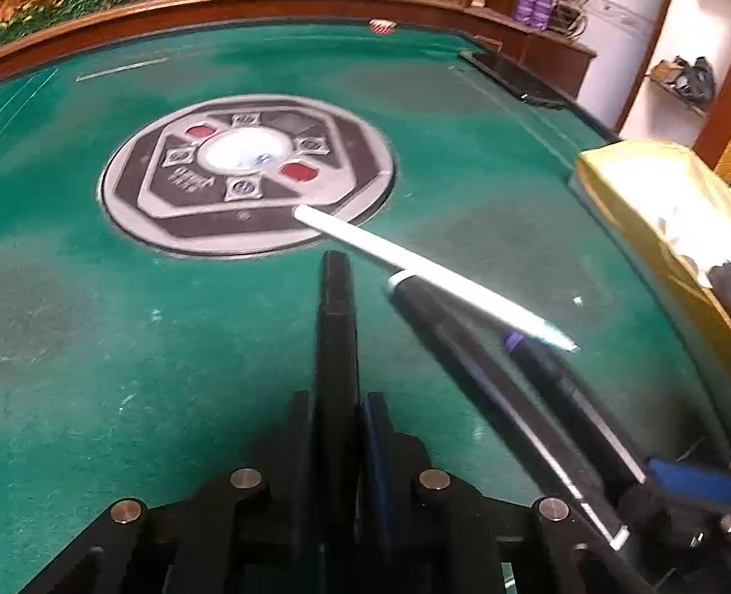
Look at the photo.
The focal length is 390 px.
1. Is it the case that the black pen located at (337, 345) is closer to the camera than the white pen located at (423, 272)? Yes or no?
Yes
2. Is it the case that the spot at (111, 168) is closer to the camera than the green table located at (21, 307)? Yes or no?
No
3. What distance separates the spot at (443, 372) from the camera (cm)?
15.4 centimetres.
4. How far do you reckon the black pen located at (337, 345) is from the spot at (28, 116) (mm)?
It's about 418 millimetres.
